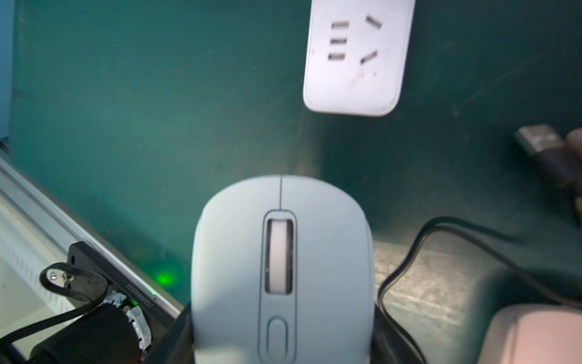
Prompt: Okay, the pale blue wireless mouse at pixel (281, 253) versus the loose USB plug at pixel (536, 140): which one's closer to the camera? Answer in a sentence.
Response: Comparing the pale blue wireless mouse at pixel (281, 253) with the loose USB plug at pixel (536, 140), the nearer to the camera is the pale blue wireless mouse.

Prompt: What's the front-to-back distance from the spot at (425, 276) to the spot at (115, 170), relative to the camera? Answer in a sentence.
Response: The depth gap between the spot at (425, 276) and the farther spot at (115, 170) is 0.070 m.

Prompt: Quick one: depth of the spot at (467, 222)? Answer in a sentence.
Response: The distance from the camera to the spot at (467, 222) comes out to 0.128 m.

Prompt: Is the spot at (2, 296) nearer the camera than the spot at (307, 45) is? Reply YES or NO.
Response: NO

Prompt: Find the depth of the spot at (310, 145). Answer in a sentence.
Response: From the viewpoint of this photo, the spot at (310, 145) is 0.148 m away.

Prompt: depth from camera for the spot at (536, 304)
Answer in a sentence.
Response: The spot at (536, 304) lies at roughly 0.112 m from the camera.

Prompt: what's the real distance the loose USB plug at pixel (536, 140) to the pale blue wireless mouse at pixel (281, 253)
Answer in a sentence.
Response: The distance of the loose USB plug at pixel (536, 140) from the pale blue wireless mouse at pixel (281, 253) is about 0.129 m.

Prompt: Please determine how far apart the spot at (467, 222) and the spot at (2, 296) are. Answer in a sentence.
Response: The spot at (467, 222) and the spot at (2, 296) sit about 0.558 m from each other.

